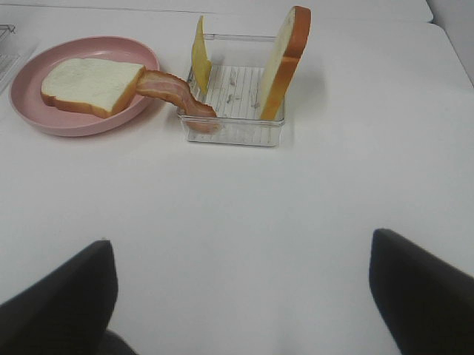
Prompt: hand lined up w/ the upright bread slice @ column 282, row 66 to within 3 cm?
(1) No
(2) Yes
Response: (1) No

